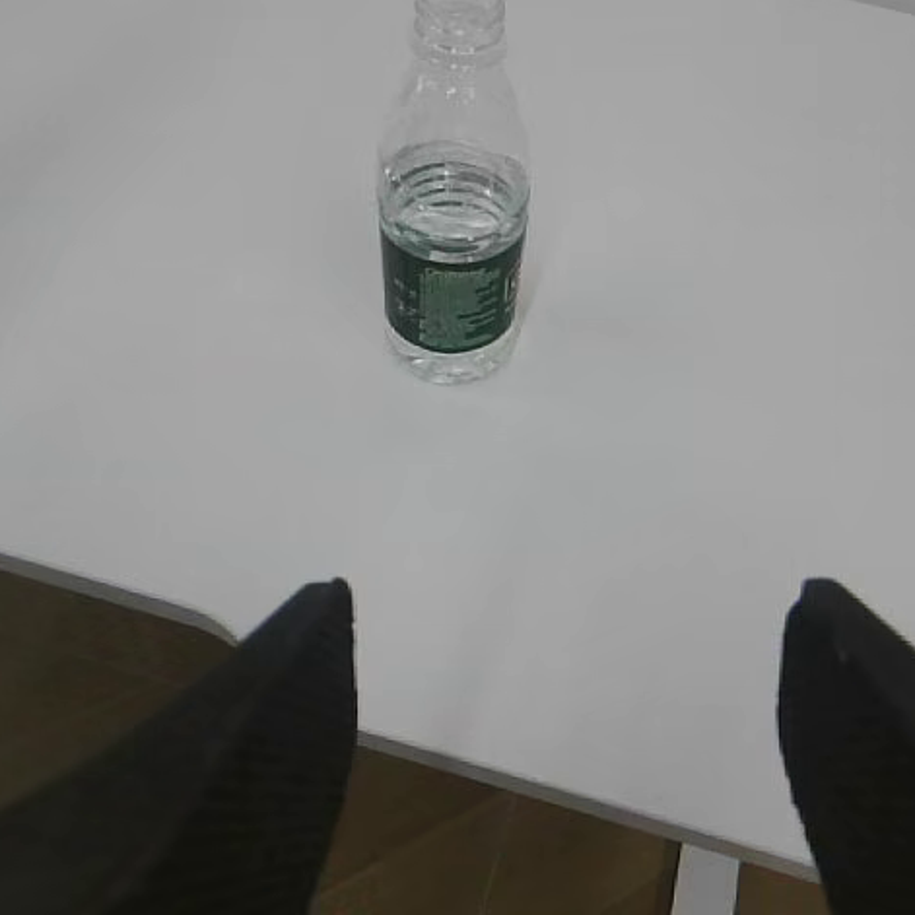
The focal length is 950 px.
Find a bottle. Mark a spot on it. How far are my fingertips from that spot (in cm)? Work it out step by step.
Where the fingertips would meet: pixel (564, 614), depth: about 12.1 cm
Bottle: pixel (455, 201), depth: about 35.8 cm
Ahead = object depth - fingertip depth = 35.8 - 12.1 = 23.7 cm
Right of the fingertips: about -4.3 cm
Down from the fingertips: about -10.5 cm
Total distance = sqrt(ahead^2 + right^2 + down^2) = sqrt(23.7^2 + (-4.3)^2 + (-10.5)^2) = 26.3 cm
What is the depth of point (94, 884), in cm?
6.0
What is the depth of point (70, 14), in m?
0.558
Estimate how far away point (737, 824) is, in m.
0.333
